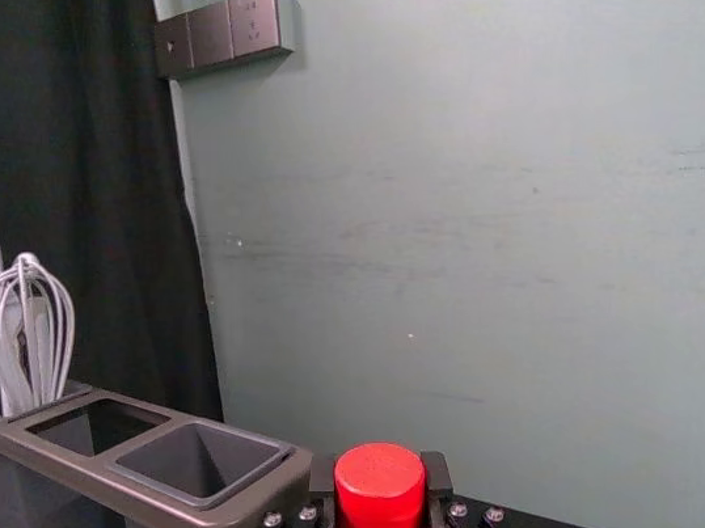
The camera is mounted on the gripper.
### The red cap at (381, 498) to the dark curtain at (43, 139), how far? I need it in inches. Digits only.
33.7

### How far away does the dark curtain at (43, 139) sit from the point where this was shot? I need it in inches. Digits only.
31.2

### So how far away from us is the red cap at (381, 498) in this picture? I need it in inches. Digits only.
5.4

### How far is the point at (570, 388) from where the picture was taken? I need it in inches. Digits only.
26.3

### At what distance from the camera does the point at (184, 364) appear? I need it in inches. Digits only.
36.8

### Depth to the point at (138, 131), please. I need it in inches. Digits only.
34.3

